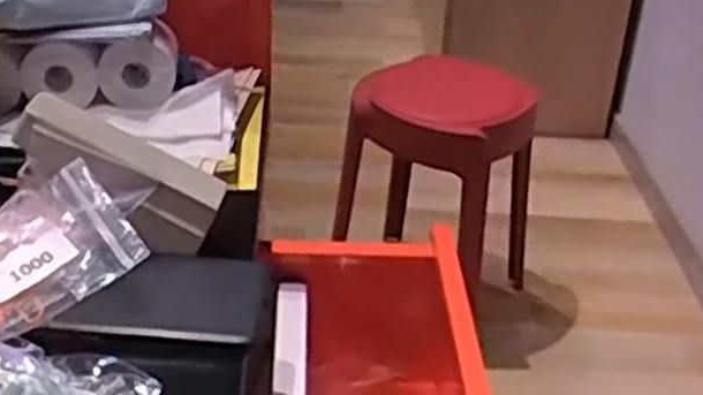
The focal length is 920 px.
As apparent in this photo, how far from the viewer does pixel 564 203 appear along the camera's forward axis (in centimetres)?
196.4

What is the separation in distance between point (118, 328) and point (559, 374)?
117.7 centimetres

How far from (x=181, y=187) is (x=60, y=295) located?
9.5cm

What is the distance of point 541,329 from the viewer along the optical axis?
1630 millimetres

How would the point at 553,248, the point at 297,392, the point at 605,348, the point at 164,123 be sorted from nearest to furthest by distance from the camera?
the point at 297,392 → the point at 164,123 → the point at 605,348 → the point at 553,248

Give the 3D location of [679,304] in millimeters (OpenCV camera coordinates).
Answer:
(549, 177, 1620)

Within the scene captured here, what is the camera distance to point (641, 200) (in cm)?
193.7

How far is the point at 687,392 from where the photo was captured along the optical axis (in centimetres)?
150.4

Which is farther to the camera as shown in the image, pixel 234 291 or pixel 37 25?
pixel 37 25

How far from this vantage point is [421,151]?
140.1 centimetres

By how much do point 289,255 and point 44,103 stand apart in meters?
0.215

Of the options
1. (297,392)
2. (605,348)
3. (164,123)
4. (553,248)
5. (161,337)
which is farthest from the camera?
(553,248)

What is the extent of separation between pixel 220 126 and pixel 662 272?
1.243 meters

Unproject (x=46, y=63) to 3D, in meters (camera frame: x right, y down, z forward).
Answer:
(-0.222, -0.097, 0.647)

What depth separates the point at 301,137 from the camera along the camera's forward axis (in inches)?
79.48

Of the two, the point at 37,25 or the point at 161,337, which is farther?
the point at 37,25

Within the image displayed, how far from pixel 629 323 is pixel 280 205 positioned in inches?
26.28

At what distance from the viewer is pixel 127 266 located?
0.494 meters

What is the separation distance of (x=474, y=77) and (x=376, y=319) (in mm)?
815

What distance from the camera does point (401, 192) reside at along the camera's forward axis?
5.628ft

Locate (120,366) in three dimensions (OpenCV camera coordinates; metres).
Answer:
(-0.109, 0.079, 0.432)

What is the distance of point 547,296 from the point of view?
170.7 centimetres

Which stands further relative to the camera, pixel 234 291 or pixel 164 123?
pixel 164 123
